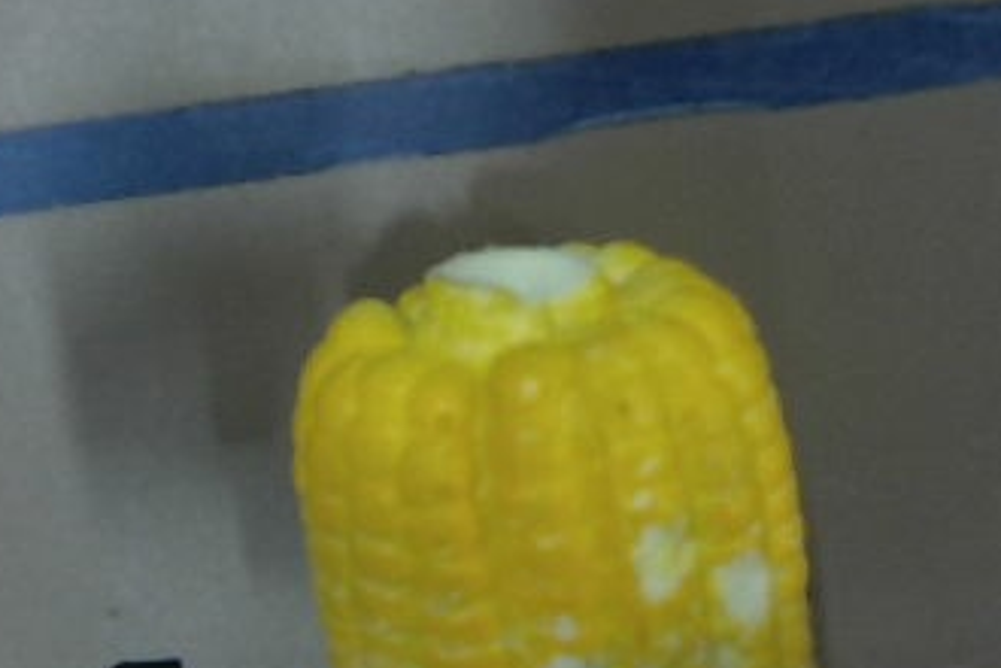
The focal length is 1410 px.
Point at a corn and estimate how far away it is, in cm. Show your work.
Position in the image: (544, 460)
Edge pixels: (323, 613), (806, 563)
Size in pixels = √((806 − 323)² + (613 − 563)²) = 486 px
Actual size ≈ 4.8 cm
Depth = focal length × actual size ÷ size in pixels = 1410 × 4.8 ÷ 486 = 13.9 cm
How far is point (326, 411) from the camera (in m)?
0.14
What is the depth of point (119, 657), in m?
0.18
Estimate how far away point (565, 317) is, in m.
0.14
